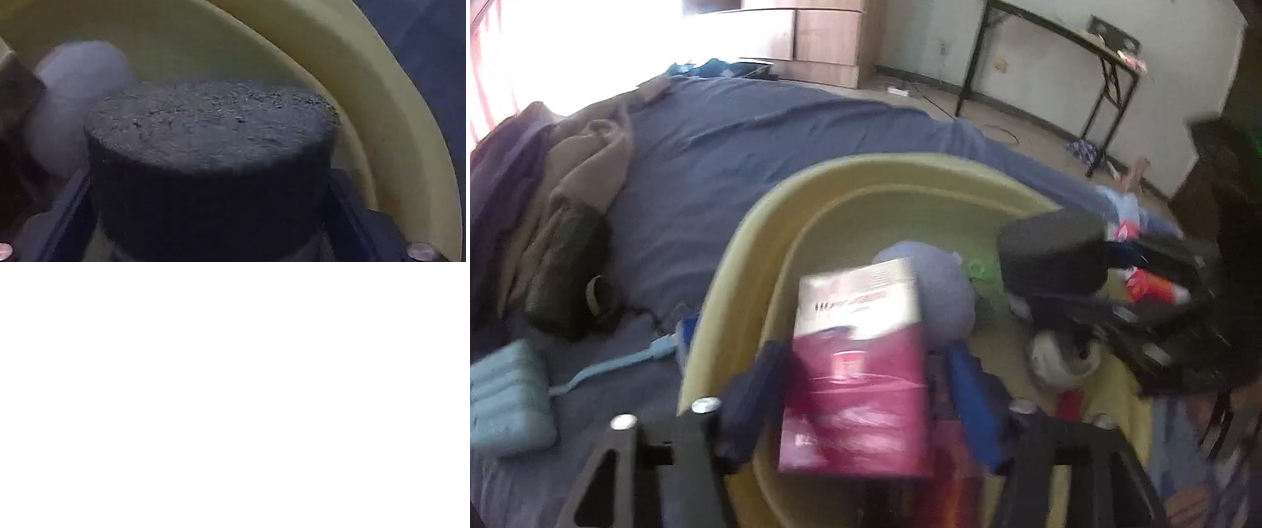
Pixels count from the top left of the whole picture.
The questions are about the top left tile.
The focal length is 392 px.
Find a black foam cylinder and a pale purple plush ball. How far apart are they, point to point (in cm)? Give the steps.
Black foam cylinder: pixel (208, 155), depth: about 8.4 cm
Pale purple plush ball: pixel (77, 99), depth: about 14.6 cm
Gap across the image: about 5.1 cm
Depth gap = 14.6 - 8.4 = 6.2 cm
Distance = sqrt(gap across the image^2 + depth gap^2) = sqrt(5.1^2 + 6.2^2) = 8.0 cm
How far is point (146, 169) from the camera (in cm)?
8.2
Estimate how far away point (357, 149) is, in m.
0.131
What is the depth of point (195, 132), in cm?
9.2
